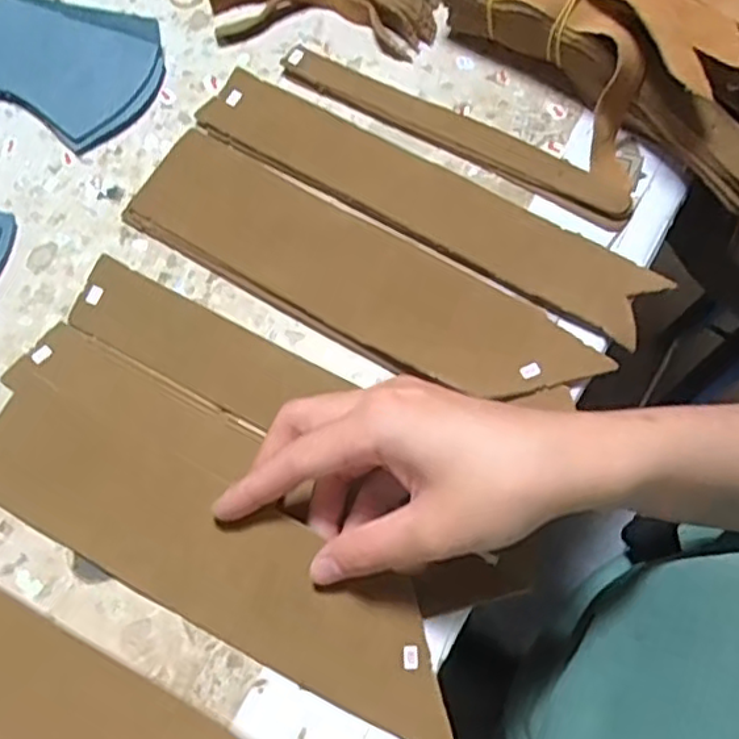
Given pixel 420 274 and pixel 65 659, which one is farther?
pixel 420 274

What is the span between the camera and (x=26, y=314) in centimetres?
36.8

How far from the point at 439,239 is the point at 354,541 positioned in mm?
154

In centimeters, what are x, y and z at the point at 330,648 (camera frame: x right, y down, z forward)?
(-1.5, 10.9, 30.1)

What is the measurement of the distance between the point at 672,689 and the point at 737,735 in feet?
0.138

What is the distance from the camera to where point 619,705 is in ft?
0.925

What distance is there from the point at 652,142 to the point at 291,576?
0.894 ft

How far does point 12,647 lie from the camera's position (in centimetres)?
30.8

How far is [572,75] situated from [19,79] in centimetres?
28.7

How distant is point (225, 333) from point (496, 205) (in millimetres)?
144

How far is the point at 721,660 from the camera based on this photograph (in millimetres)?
235

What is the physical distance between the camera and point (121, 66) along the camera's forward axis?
40.5 cm

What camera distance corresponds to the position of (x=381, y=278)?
354 millimetres

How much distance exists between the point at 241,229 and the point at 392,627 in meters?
0.193

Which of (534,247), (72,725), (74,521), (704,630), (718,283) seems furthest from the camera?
(718,283)

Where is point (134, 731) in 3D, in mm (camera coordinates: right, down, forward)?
(-89, 138, 295)

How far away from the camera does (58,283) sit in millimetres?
373

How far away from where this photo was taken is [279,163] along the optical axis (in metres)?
0.386

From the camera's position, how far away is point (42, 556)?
0.324 meters

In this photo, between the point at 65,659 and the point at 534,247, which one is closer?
the point at 65,659

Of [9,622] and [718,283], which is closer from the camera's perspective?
[9,622]

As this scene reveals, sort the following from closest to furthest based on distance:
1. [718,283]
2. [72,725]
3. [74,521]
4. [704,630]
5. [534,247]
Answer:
[704,630]
[72,725]
[74,521]
[534,247]
[718,283]

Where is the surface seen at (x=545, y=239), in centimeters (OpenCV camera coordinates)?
(8.4, -6.2, 36.7)
